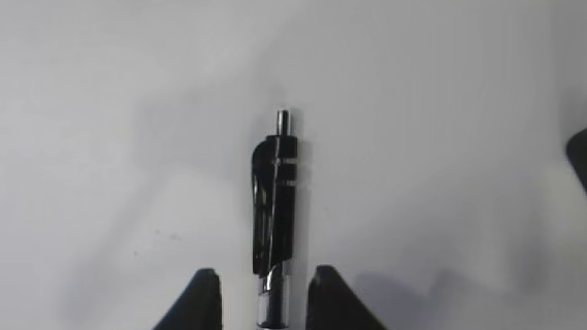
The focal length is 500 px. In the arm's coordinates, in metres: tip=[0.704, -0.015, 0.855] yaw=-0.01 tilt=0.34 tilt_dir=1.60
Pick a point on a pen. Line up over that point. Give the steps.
Pen: pixel (274, 155)
Spot straight below the gripper: (260, 235)
Error right in the image: about 0.005 m
Error up in the image: about 0.028 m
Image right, in the arm's axes = (cos(yaw), sin(yaw)) = (cos(-0.01), sin(-0.01)) = (1.000, -0.010)
Image up, in the arm's axes = (-sin(yaw), cos(yaw)) = (0.010, 1.000)
Move = error right * image right + error up * image up = 0.005 * (1.000, -0.010) + 0.028 * (0.010, 1.000) = (0.005, 0.028) m
Target = tip + move = (0.704, -0.015) + (0.005, 0.028) = (0.709, 0.013) m
Length of the move = sqrt(0.005^2 + 0.028^2) = 0.028 m
Lined up before the move (within 0.02 m)? 0.028 >= 0.02, so no
